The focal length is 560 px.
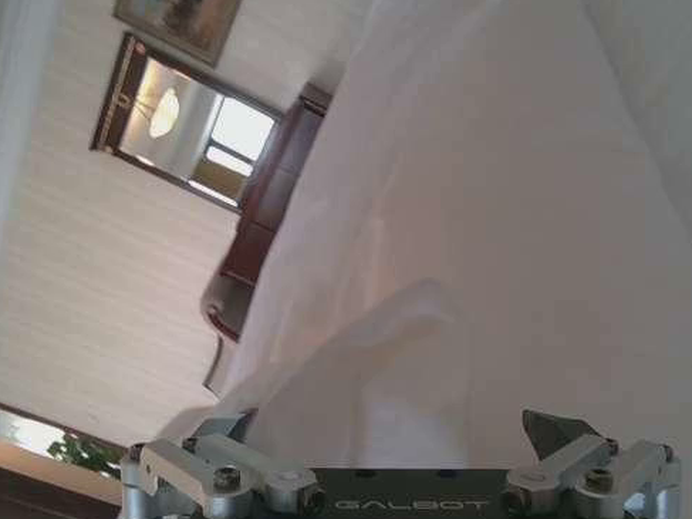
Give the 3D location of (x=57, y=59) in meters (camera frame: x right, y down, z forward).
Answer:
(-1.588, -1.103, 3.182)

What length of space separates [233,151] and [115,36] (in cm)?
85.4

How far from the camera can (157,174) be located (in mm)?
3400

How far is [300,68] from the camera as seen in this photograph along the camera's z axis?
3.187 meters

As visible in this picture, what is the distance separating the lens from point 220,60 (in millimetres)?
3170

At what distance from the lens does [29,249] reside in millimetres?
3647

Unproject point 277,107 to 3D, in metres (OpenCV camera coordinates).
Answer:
(-0.387, -0.870, 3.271)

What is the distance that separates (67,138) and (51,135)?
0.091 metres

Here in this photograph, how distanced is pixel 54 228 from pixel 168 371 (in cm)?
123.0

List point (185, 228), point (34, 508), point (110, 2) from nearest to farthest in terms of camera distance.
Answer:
point (110, 2)
point (185, 228)
point (34, 508)

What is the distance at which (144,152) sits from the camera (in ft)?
10.996

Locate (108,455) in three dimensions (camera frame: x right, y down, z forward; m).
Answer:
(-1.908, 1.582, 4.451)

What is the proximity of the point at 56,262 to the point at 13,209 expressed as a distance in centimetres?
40.1

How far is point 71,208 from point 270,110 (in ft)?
4.624

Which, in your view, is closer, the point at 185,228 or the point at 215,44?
the point at 215,44

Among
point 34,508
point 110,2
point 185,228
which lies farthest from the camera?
point 34,508

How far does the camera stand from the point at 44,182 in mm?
3469

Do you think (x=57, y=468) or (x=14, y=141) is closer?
(x=14, y=141)

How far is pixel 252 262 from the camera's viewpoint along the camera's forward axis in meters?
3.182

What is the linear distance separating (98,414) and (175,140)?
2.220m

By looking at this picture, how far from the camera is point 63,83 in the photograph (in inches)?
127.40

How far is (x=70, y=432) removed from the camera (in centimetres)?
424.9

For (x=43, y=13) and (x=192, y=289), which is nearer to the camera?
(x=43, y=13)
